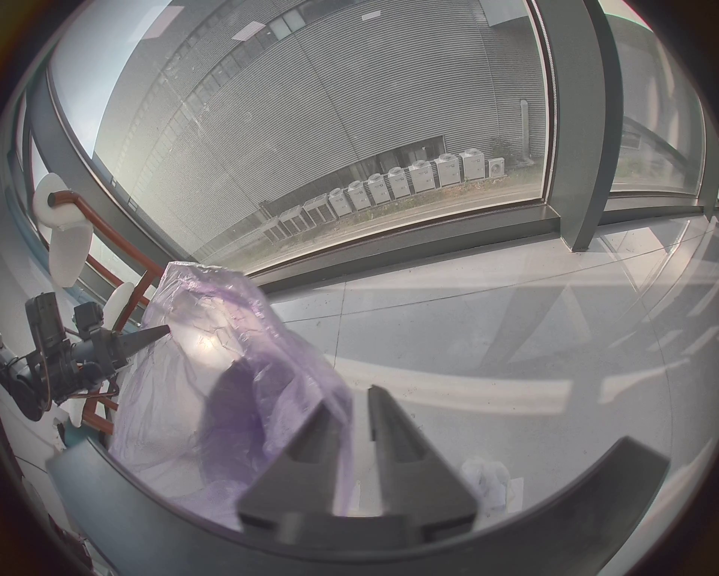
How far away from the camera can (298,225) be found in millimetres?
566

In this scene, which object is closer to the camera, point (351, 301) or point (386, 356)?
point (386, 356)

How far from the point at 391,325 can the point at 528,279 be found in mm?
340

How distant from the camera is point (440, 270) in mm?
471

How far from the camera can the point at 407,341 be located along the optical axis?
0.405 m

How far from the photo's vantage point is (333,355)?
45.6 centimetres

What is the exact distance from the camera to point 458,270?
0.449m

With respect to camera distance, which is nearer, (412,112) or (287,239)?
(412,112)

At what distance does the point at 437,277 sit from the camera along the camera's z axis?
0.463m

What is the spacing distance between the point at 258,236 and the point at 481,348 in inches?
27.46

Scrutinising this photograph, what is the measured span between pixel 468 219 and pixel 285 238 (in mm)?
553

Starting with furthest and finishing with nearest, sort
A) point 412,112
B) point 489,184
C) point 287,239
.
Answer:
point 287,239 > point 489,184 > point 412,112

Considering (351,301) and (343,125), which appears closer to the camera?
(343,125)

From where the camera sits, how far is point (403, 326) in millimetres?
429

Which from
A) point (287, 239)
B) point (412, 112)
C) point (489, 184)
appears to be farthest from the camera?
point (287, 239)

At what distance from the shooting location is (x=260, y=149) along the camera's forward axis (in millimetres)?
380

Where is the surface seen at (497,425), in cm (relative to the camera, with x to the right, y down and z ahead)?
(23.7, 23.2, 24.1)

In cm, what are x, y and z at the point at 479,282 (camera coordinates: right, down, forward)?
(28.5, -1.2, 40.8)

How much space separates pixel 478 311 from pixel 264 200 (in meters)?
0.613

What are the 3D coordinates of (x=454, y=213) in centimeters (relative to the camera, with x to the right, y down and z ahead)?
(26.6, -20.3, 48.1)

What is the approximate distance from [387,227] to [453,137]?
0.290 meters

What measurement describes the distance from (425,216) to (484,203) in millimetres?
168

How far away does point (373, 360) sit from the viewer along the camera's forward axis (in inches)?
16.13
